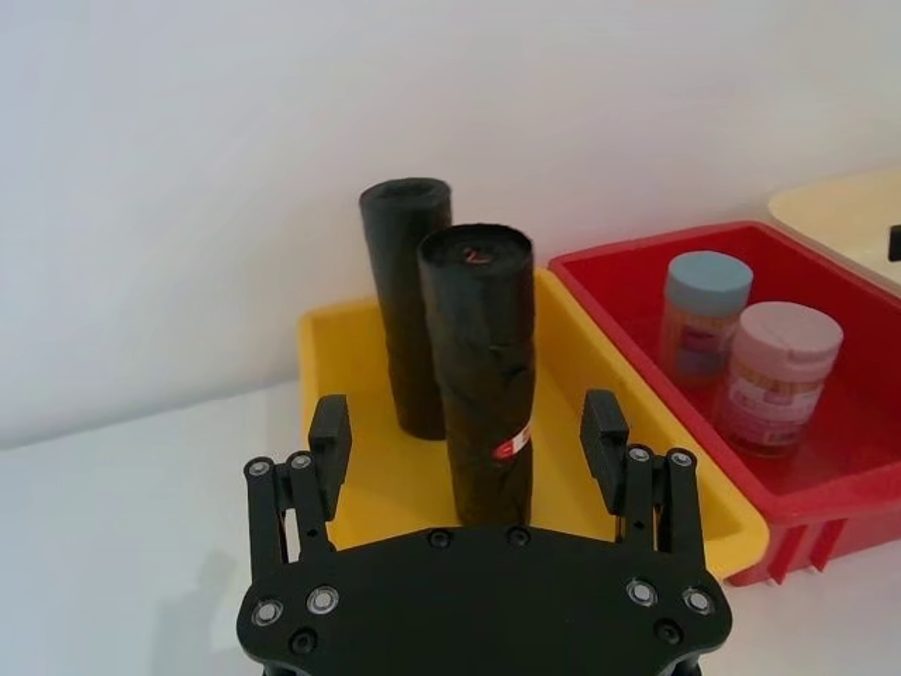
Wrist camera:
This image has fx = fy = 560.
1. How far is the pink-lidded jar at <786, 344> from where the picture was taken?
28.6 centimeters
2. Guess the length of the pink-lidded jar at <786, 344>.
8.8 centimeters
